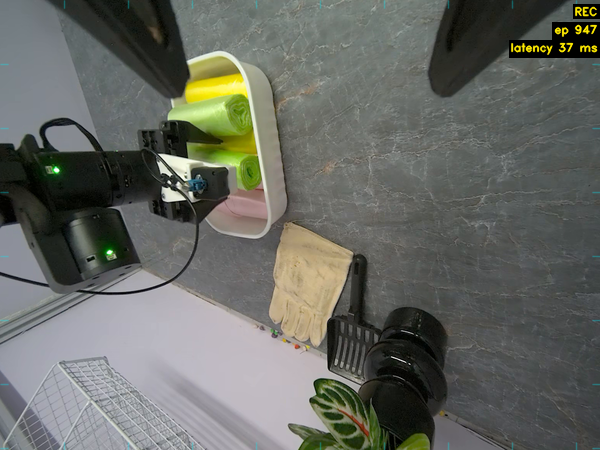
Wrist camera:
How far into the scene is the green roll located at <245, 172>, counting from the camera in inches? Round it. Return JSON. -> {"value_in": 14}
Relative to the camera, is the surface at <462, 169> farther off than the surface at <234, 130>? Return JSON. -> {"value": false}
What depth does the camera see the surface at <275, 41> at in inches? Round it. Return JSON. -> {"value_in": 14}
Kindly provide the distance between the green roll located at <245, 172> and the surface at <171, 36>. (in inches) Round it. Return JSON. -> {"value_in": 11}
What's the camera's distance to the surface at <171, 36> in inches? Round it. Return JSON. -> {"value_in": 3}
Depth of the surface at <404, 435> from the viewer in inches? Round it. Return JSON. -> {"value_in": 10}
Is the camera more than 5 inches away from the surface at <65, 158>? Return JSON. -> {"value": true}
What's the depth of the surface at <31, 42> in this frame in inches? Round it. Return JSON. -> {"value_in": 25}
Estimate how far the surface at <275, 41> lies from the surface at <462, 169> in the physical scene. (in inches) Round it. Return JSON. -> {"value_in": 11}
